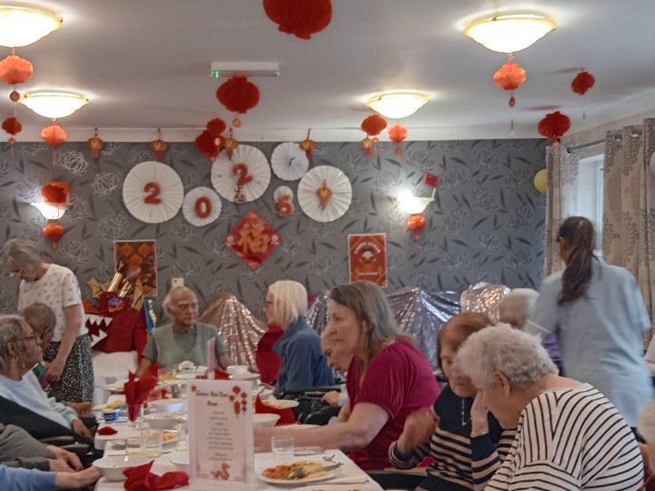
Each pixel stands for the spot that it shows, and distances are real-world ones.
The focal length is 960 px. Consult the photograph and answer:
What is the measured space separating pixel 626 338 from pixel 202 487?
2.59m

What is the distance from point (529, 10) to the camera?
5.17 m

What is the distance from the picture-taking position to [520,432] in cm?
229

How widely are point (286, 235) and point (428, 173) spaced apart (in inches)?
62.3

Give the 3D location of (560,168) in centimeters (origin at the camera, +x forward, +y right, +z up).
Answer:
(931, 224, 73)

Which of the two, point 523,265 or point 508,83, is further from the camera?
point 523,265

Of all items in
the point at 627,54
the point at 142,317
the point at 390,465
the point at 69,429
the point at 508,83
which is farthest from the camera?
the point at 142,317

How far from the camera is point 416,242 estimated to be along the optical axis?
9805 mm

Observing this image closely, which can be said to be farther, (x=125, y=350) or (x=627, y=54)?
(x=125, y=350)

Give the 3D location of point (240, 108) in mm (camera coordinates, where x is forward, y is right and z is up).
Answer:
(5426, -483, 758)

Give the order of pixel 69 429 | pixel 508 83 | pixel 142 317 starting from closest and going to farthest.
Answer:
pixel 69 429 → pixel 508 83 → pixel 142 317

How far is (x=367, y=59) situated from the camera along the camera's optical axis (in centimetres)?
634

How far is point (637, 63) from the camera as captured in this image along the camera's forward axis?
6.64m

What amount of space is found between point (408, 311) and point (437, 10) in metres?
4.59

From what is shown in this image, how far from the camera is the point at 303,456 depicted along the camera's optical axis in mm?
3130

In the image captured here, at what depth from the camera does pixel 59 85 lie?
7.10 metres

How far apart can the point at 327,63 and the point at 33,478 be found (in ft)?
12.7

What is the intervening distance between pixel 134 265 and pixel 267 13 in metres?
5.92

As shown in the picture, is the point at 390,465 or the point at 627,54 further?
the point at 627,54

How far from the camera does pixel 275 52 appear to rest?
6065 mm

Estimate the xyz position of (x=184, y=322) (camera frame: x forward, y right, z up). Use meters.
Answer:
(6.12, -0.91, -0.49)

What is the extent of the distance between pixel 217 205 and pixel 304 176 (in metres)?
0.90

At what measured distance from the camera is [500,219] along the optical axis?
9924 mm
